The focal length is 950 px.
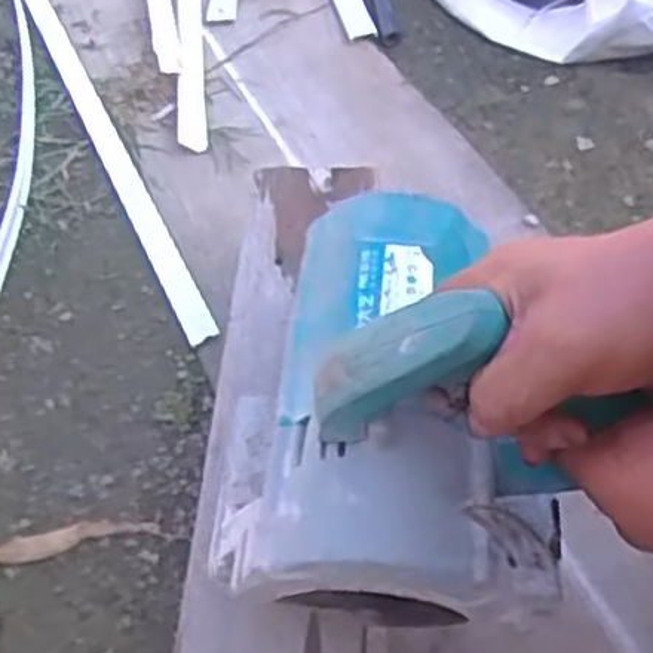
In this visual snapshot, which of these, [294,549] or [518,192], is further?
[518,192]

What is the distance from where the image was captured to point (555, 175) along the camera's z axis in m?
0.799

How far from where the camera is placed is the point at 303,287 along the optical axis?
1.603 feet

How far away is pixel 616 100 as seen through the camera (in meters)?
0.858

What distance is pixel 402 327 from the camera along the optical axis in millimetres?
380

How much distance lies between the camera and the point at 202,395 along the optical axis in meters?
0.691

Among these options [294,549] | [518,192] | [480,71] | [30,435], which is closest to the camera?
[294,549]

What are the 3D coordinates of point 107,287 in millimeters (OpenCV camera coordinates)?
(-176, -33, 770)

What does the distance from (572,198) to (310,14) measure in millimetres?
360

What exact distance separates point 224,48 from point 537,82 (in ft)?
1.038

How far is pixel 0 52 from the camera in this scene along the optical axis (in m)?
0.987

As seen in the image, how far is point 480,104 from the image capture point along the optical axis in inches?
34.04

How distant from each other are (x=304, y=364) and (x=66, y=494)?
0.278 meters

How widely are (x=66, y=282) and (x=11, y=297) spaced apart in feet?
0.143

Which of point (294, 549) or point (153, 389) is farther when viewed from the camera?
point (153, 389)

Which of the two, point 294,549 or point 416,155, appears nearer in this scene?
point 294,549

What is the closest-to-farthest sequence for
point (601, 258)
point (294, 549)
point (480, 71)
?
point (601, 258) < point (294, 549) < point (480, 71)

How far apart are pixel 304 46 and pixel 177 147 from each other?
183 mm

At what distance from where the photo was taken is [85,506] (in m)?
0.647

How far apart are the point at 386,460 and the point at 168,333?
14.11 inches

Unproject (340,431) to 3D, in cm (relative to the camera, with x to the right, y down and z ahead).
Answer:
(0.6, 4.4, 41.5)

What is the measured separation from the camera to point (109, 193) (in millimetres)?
839

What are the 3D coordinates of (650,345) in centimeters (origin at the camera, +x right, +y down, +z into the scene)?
(11.5, 0.6, 34.1)
